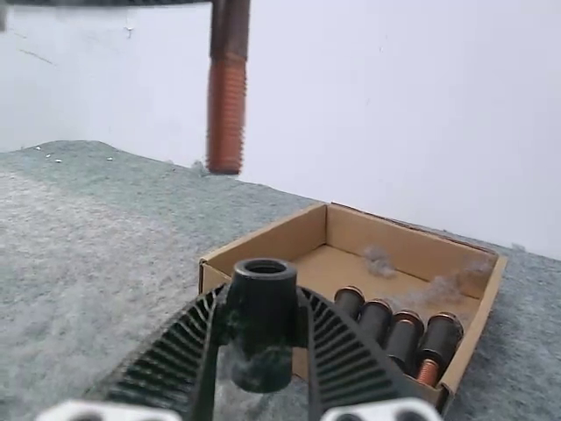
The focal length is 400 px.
What's the distance from my viewpoint to the black sleeve near 261,294? Answer in a sentence. Answer: The camera sees the black sleeve near 261,294 at a depth of 11.5 centimetres.
How far into the scene is point 294,57, counting from the camera? Answer in a sentence. Answer: The camera is separated from point 294,57 by 44.3 centimetres.
At what distance from the camera does the cardboard box near 264,245 appear? Answer in a sentence. Answer: Judging by eye, the cardboard box near 264,245 is 31.5 centimetres from the camera.
The cardboard box near 264,245 from the black sleeve near 261,294, distance? Answer in a sentence. Answer: The distance of the cardboard box near 264,245 from the black sleeve near 261,294 is about 20.0 centimetres.
What is the depth separation between point 272,247 and point 17,54, the farther of the two? Answer in a sentence. Answer: From the camera, point 17,54 is more distant than point 272,247 by 36.9 centimetres.
farther from camera: point 181,347 or point 48,104? Answer in a sentence. Answer: For point 181,347 versus point 48,104, the deeper object is point 48,104.
Is point 156,118 more than 91 centimetres from where the picture was taken? Answer: nope
